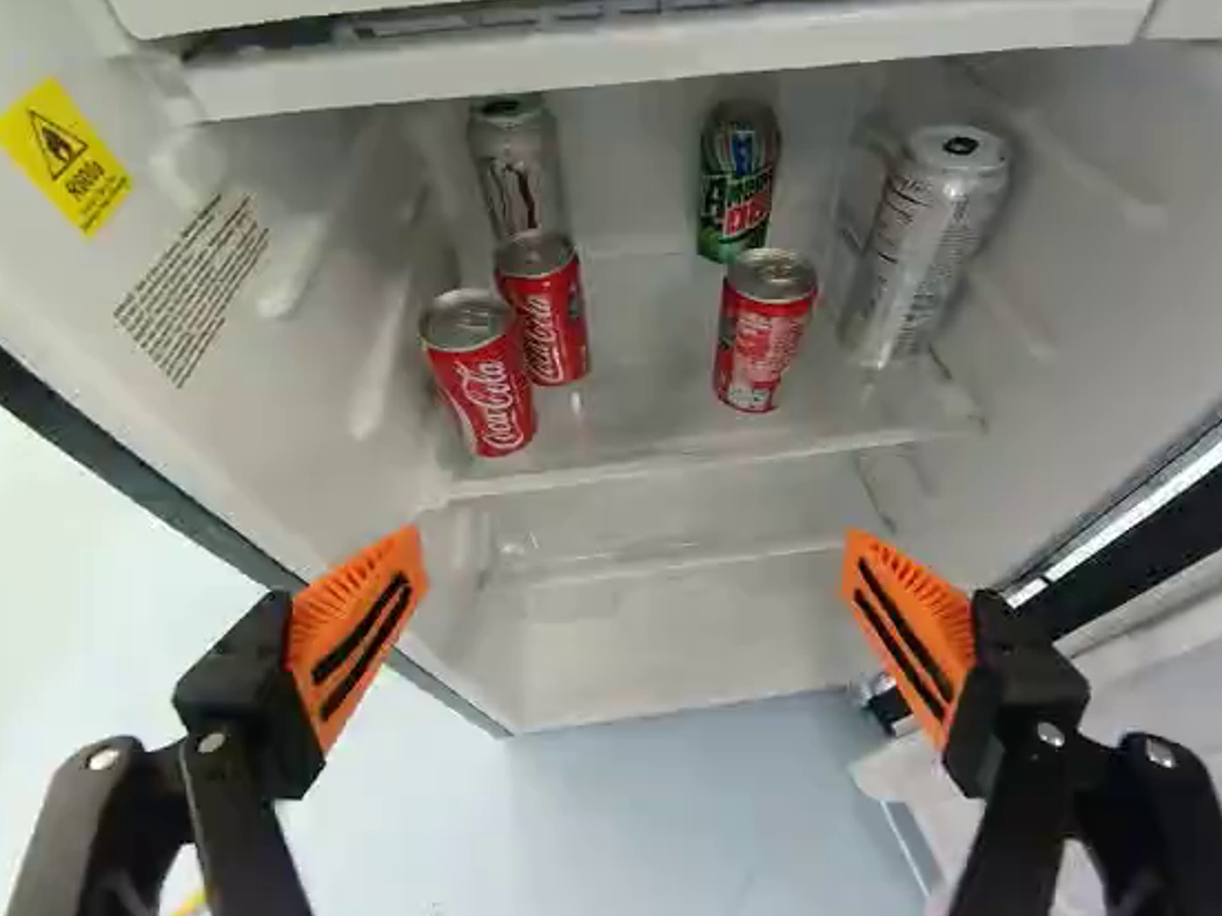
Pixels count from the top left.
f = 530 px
Prompt: How wide should I open the fingers to get around the tall white can at (925, 245)?
A. 1.7 centimeters
B. 12.0 centimeters
C. 3.3 centimeters
D. 6.2 centimeters
Response: D

Prompt: Give me the range from the camera to the silver can at (515, 169).
A. 24.2 centimeters
B. 59.3 centimeters
C. 37.9 centimeters
Response: C

Prompt: What's the depth to the green-and-red can at (737, 178)?
A. 240.8 centimeters
B. 76.2 centimeters
C. 42.9 centimeters
D. 135.5 centimeters
Response: C

